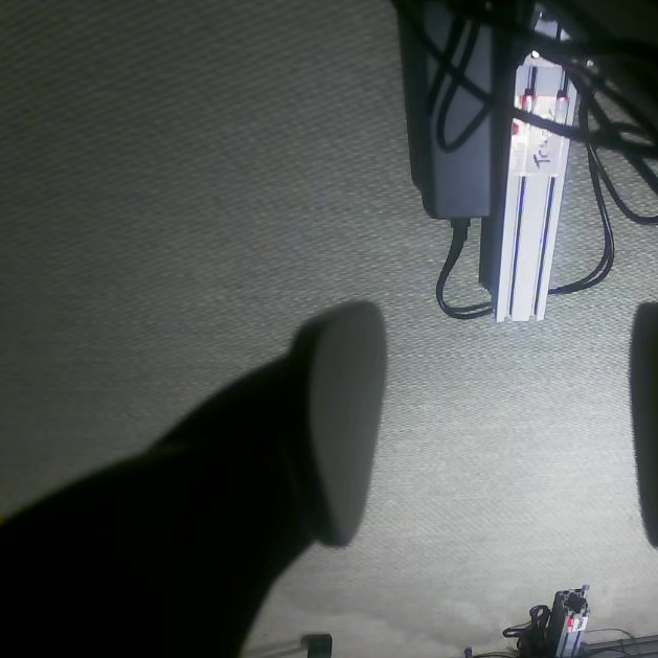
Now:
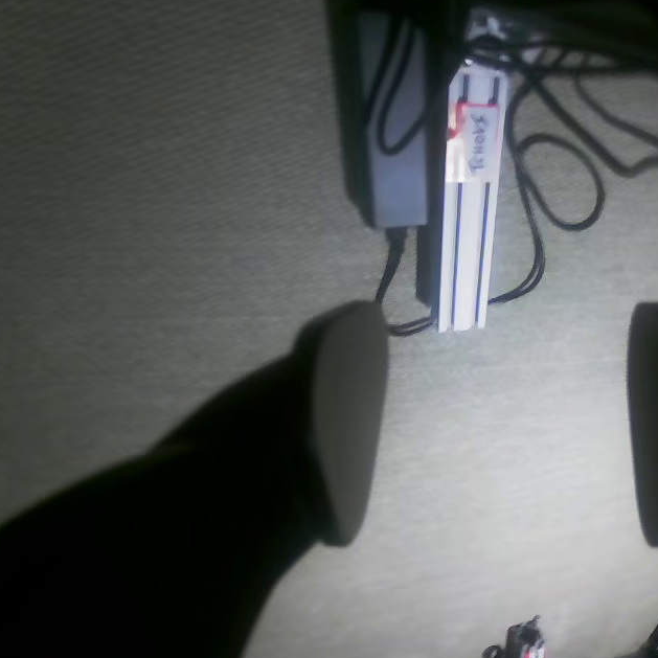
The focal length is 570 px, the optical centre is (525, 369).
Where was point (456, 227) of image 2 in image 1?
[518, 219]
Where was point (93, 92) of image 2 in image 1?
[177, 79]
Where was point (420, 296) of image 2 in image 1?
[482, 282]
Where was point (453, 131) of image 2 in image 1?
[517, 125]
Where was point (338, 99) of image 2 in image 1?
[406, 86]
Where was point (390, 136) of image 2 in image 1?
[449, 133]
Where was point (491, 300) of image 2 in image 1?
[553, 291]
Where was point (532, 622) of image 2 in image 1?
[580, 591]
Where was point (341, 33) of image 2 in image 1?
[409, 21]
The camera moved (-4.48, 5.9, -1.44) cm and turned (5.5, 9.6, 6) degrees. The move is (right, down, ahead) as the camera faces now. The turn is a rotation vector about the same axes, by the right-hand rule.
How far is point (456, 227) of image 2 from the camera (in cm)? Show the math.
In image 1: (518, 219)
Lens distortion: small
With the camera's turn undone = (518, 219) rotated by (-5.5, -9.6, -6) degrees = (410, 281)
Parallax in y = 281 - 227 = 54 px
Pixels from centre = 281 - 369 = -88 px
Depth = (focal length * move down - pixels from centre * move ahead) / parallax = (570 * 5.9 - (-88) * (-1.44)) / 54 = (3363 - 126.72) / 54 = 3236.28 / 54 = 59.9 cm
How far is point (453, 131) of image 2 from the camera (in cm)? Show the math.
In image 1: (517, 125)
Lens distortion: small
With the camera's turn undone = (517, 125) rotated by (-5.5, -9.6, -6) degrees = (400, 190)
Parallax in y = 190 - 131 = 59 px
Pixels from centre = 190 - 369 = -179 px
Depth = (focal length * move down - pixels from centre * move ahead) / parallax = (570 * 5.9 - (-179) * (-1.44)) / 59 = (3363 - 257.76) / 59 = 3105.24 / 59 = 52.6 cm
